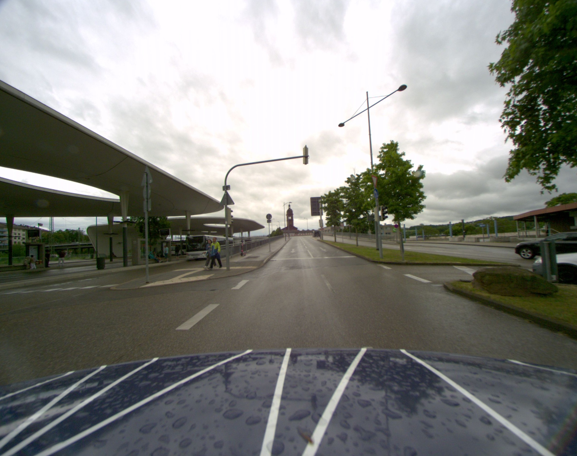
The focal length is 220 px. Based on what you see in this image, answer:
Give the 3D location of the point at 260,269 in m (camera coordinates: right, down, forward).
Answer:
(-1.49, 2.23, 11.88)

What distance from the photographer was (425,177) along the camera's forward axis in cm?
1472

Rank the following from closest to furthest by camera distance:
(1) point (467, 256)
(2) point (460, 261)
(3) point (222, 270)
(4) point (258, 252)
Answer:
(3) point (222, 270) → (2) point (460, 261) → (1) point (467, 256) → (4) point (258, 252)

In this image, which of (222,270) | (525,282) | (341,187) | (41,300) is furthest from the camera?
(341,187)

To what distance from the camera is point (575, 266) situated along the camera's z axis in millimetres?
5989

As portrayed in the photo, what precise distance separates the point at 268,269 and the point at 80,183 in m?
18.4

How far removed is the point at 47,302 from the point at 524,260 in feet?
76.8

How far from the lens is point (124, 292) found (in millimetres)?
7429

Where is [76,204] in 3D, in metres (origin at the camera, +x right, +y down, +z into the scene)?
(-23.25, -2.55, 24.61)

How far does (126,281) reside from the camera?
34.6 ft

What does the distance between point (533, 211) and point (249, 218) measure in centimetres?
4489

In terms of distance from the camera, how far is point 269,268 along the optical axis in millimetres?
11876

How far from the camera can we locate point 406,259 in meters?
13.0

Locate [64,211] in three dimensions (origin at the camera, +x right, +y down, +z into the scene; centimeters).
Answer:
(-2720, -195, 2724)

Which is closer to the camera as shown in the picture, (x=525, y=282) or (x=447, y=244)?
(x=525, y=282)

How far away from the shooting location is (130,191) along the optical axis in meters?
19.6

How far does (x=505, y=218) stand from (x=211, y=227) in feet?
308

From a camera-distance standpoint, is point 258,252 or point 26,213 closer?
point 258,252

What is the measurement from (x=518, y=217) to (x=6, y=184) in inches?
2115

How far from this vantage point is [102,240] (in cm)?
5272

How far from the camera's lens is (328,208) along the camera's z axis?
32960 millimetres

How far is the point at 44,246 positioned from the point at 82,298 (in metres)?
23.2
